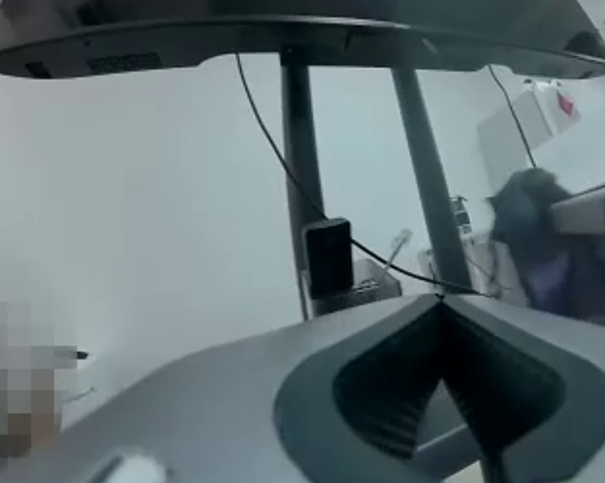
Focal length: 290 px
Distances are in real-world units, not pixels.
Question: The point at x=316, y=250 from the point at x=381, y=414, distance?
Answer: approximately 14.0 centimetres

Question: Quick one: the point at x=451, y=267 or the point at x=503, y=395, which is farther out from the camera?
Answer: the point at x=451, y=267

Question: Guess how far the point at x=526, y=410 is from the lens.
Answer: approximately 6.3 centimetres

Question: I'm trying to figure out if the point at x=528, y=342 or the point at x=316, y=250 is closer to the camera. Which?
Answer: the point at x=528, y=342

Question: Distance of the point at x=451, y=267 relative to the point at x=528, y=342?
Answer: approximately 33.4 centimetres

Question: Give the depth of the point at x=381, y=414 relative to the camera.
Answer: approximately 8.5 centimetres

